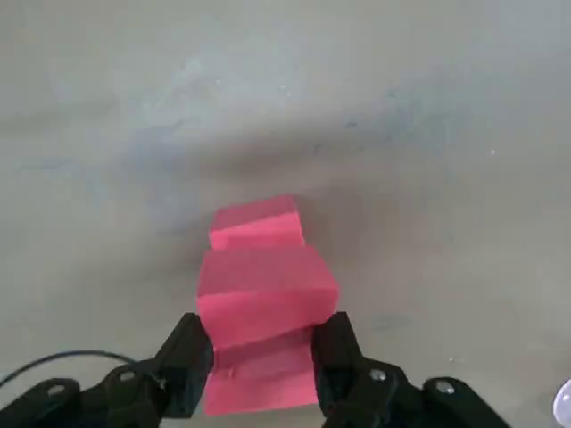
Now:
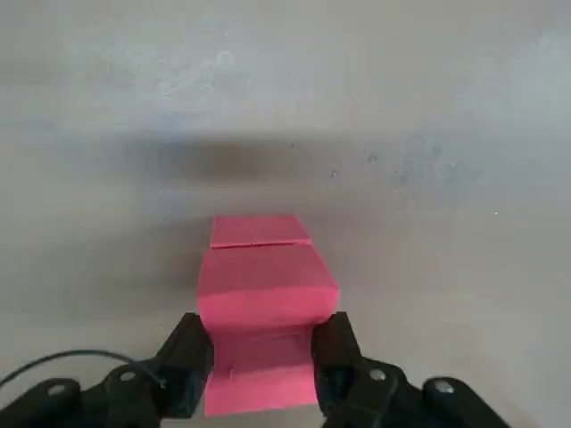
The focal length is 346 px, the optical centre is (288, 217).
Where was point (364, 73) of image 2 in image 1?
[328, 48]
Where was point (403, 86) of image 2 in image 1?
[370, 52]
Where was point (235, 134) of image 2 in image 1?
[218, 133]
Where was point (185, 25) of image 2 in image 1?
[152, 45]
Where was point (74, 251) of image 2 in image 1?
[103, 265]
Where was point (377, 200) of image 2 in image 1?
[369, 167]
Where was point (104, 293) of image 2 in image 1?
[136, 299]
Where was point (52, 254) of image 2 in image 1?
[85, 272]
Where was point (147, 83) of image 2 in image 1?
[132, 105]
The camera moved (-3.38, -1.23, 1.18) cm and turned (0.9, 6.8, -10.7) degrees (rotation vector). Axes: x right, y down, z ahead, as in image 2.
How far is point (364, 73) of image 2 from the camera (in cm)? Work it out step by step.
In image 1: (328, 48)
Lens distortion: small
Corrected for the turn = (328, 48) rotated by (-0.9, -6.8, 10.7) degrees = (316, 63)
Disparity in x = 316 − 364 = -48 px
Pixels from centre = 316 − 288 = 28 px
Depth = (focal length × move right − pixels from centre × move ahead) / disparity = (346 × (-3.38) − 28 × 1.18) / (-48) = (-1169.48 − 33.04) / (-48) = -1202.52 / (-48) = 25.1 cm
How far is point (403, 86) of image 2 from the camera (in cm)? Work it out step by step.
In image 1: (370, 52)
Lens distortion: small
Corrected for the turn = (370, 52) rotated by (-0.9, -6.8, 10.7) degrees = (355, 76)
Disparity in x = 355 − 403 = -48 px
Pixels from centre = 355 − 288 = 67 px
Depth = (focal length × move right − pixels from centre × move ahead) / disparity = (346 × (-3.38) − 67 × 1.18) / (-48) = (-1169.48 − 79.06) / (-48) = -1248.54 / (-48) = 26.0 cm
